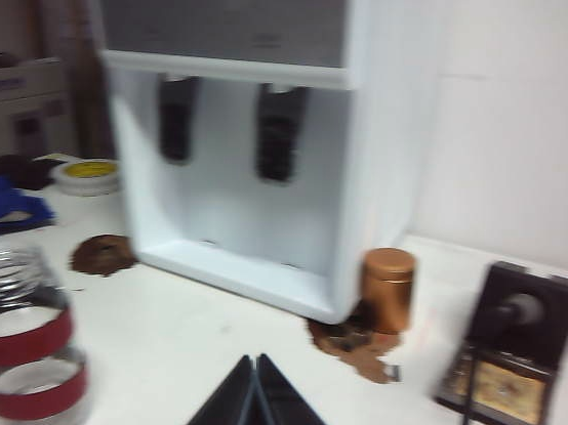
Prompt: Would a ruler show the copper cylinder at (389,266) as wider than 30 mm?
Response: yes

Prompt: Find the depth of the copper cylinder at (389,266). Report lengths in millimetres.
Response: 404 mm

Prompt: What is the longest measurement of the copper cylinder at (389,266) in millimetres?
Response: 78 mm

